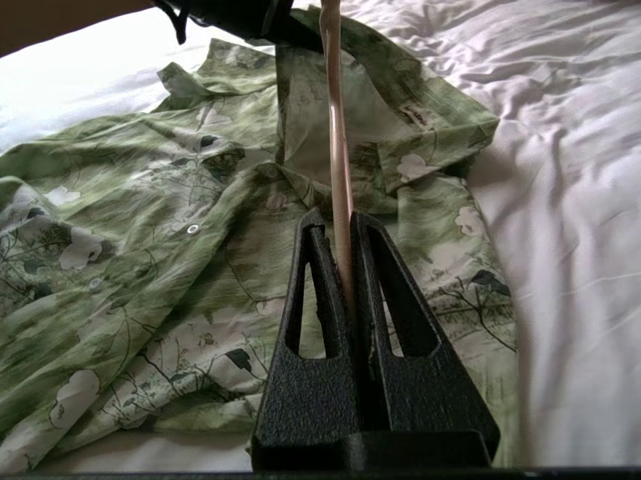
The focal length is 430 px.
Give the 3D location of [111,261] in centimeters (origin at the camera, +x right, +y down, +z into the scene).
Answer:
(-20.0, 2.0, 40.3)

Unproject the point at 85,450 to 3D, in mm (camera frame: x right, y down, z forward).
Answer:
(-166, 148, 294)

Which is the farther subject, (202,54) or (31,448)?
(202,54)

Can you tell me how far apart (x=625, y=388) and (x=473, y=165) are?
9.47 inches

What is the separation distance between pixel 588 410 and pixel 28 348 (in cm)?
42.3

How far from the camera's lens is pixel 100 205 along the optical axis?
0.456 m

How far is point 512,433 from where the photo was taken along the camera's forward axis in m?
0.265

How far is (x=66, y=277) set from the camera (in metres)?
0.402

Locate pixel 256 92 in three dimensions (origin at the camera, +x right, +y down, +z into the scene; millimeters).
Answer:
(-91, -206, 597)

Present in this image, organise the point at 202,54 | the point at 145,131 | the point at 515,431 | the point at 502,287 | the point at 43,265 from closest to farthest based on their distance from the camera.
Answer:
the point at 515,431
the point at 502,287
the point at 43,265
the point at 145,131
the point at 202,54

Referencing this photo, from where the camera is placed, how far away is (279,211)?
16.79 inches

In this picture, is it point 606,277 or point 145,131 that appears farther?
point 145,131

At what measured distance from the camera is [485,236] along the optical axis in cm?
36.0

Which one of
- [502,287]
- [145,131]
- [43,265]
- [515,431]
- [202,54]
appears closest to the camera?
[515,431]

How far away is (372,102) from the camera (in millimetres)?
467

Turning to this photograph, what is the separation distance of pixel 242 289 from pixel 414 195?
183 mm

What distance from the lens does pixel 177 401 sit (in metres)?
0.305

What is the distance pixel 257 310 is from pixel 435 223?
0.568 feet

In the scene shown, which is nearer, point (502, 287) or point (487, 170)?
point (502, 287)

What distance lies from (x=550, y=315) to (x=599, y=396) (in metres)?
0.063

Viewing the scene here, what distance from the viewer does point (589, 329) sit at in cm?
31.6

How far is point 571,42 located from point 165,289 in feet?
2.004

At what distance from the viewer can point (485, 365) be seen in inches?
11.60
